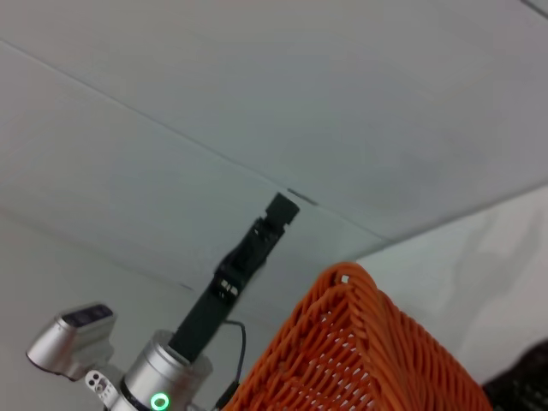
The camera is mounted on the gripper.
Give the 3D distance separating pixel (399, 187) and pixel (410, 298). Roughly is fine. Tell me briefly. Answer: Roughly 133 millimeters.
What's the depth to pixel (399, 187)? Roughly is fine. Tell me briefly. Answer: Pixel (399, 187) sits about 583 millimeters away.
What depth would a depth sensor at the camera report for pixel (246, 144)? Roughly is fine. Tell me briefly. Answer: Its depth is about 581 millimeters.
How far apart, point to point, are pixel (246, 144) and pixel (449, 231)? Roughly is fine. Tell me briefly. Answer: Just about 252 millimeters.
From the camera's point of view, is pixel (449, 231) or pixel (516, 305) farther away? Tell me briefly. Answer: The farther one is pixel (449, 231).
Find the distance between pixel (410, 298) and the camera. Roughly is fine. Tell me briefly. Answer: 608 millimeters.
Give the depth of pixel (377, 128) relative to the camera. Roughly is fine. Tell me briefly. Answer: 513 millimeters, roughly.
